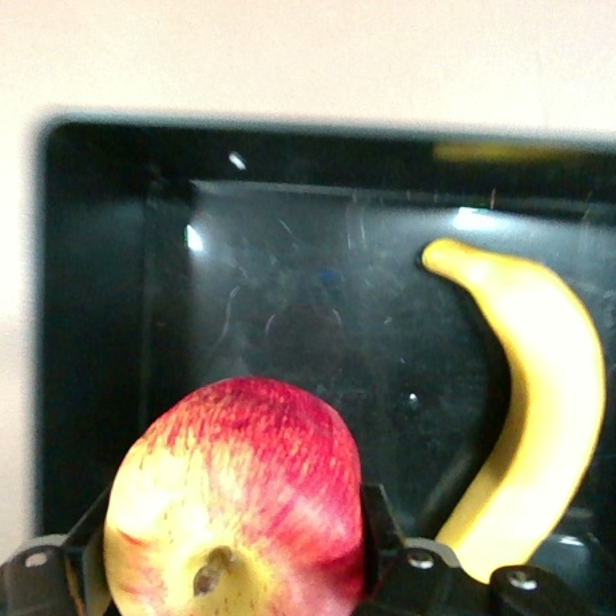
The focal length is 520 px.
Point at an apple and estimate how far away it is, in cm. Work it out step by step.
Position in the image: (234, 521)
Edge pixels: (108, 509), (360, 509)
Span in pixels = 360 − 108 = 252 px
Real span ≈ 6.0 cm
Depth = focal length × real span / span in pixels = 520 × 6.0 / 252 = 12.4 cm
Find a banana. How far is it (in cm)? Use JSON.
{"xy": [524, 487], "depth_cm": 24.1}
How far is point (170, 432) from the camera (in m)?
0.125
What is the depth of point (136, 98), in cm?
27.6
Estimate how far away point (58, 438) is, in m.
0.214
